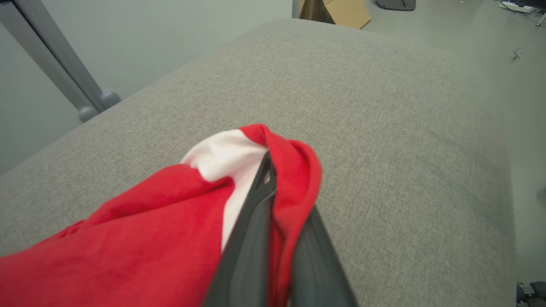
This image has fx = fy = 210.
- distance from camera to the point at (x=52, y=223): 14.9 cm
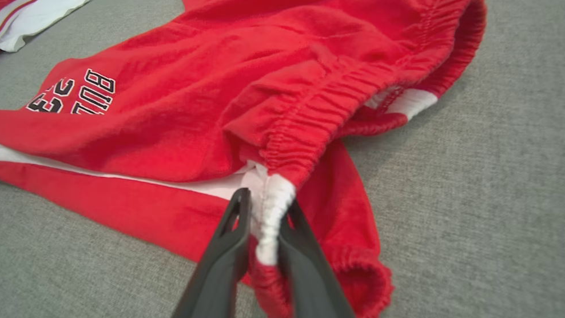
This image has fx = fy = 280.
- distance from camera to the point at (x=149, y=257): 12.6 cm
